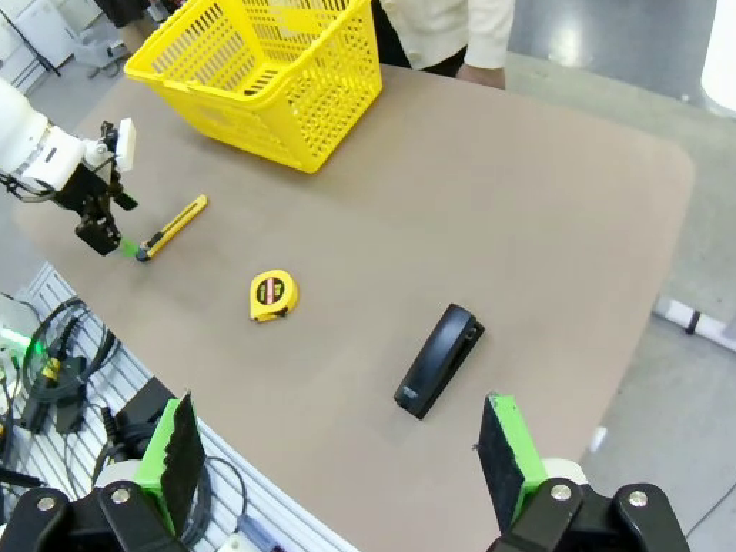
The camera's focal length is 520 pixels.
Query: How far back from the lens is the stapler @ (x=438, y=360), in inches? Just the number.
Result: 19.2
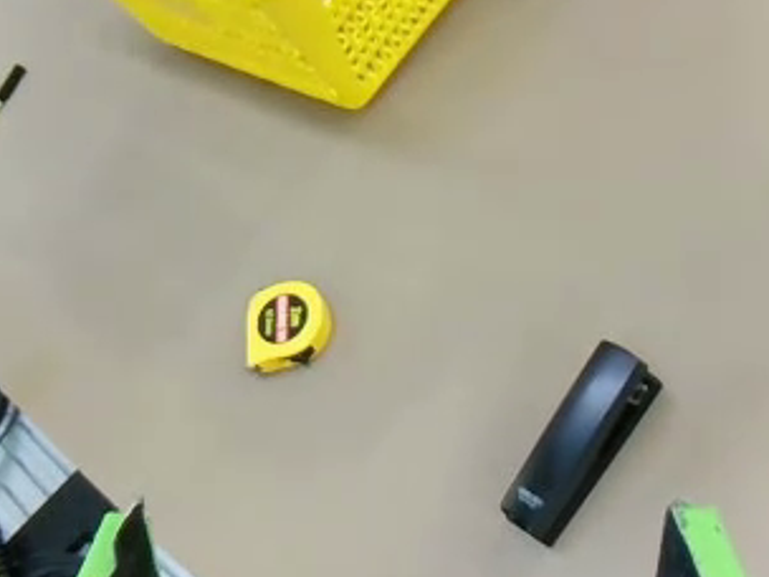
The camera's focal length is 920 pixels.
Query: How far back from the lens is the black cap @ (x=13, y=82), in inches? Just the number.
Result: 37.5
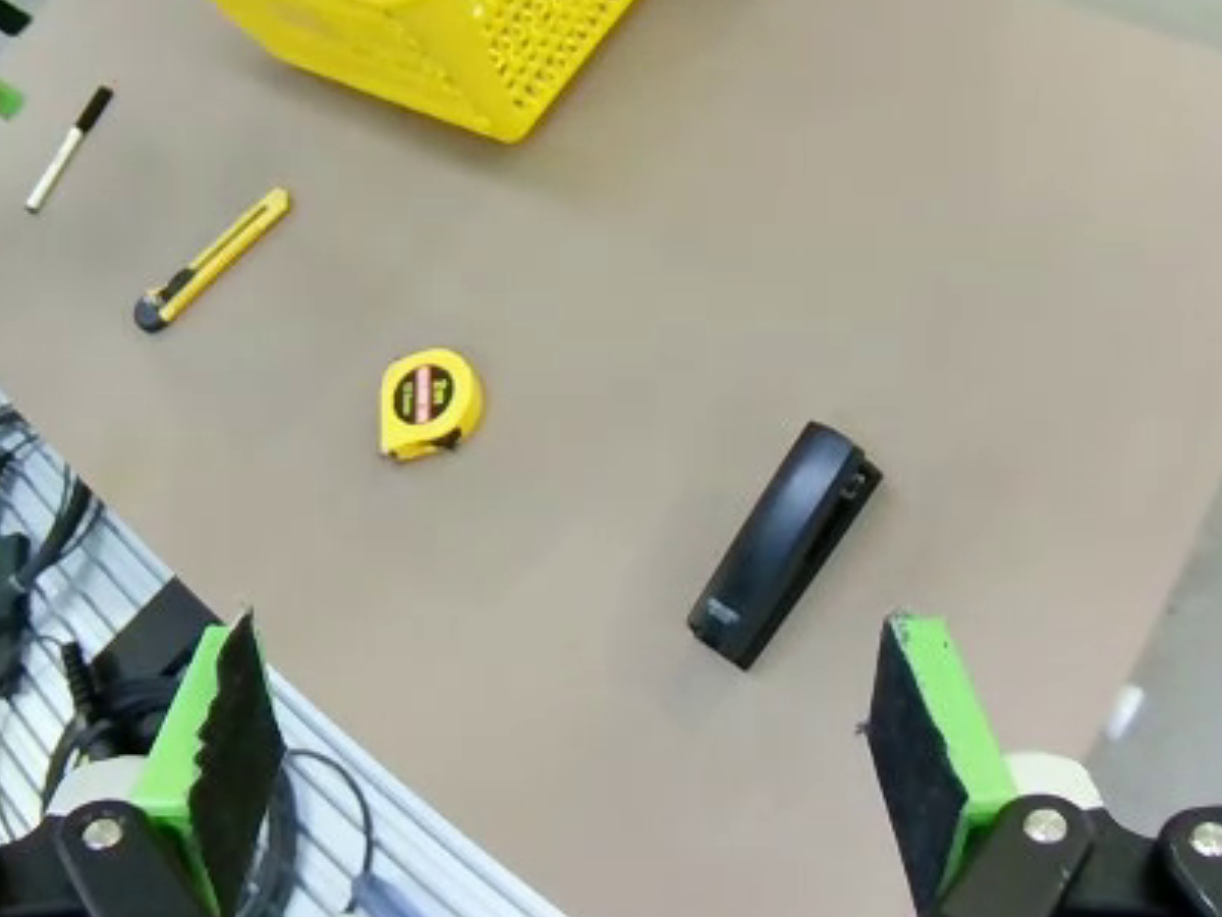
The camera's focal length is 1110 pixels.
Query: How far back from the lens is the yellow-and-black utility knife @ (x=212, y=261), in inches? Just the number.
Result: 30.5
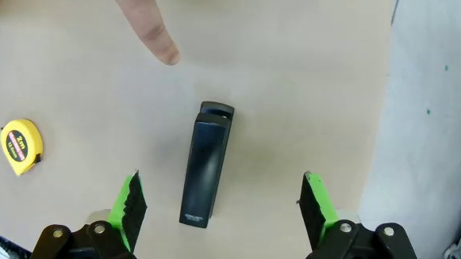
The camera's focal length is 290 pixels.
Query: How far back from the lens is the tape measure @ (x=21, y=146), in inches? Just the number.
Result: 11.0
